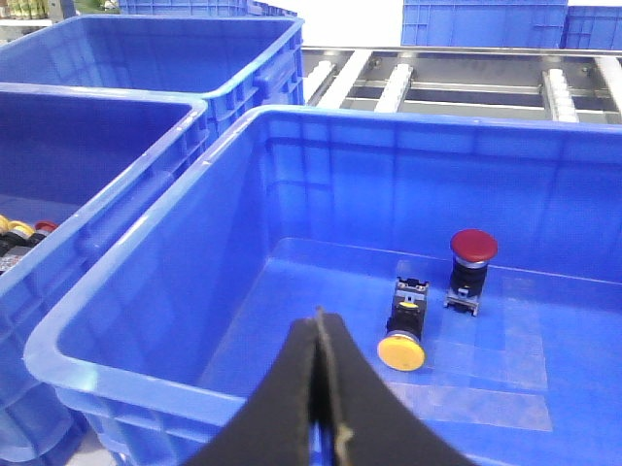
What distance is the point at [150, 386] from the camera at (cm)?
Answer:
The depth is 21.7 cm.
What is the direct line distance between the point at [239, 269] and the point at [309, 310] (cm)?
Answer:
approx 7.9 cm
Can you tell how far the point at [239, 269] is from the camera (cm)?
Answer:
I'd say 45.8 cm.
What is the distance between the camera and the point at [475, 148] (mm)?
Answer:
I'd say 421 mm.
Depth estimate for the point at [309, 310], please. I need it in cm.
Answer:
Its depth is about 46.5 cm.
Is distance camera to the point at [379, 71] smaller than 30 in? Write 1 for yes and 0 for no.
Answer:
0
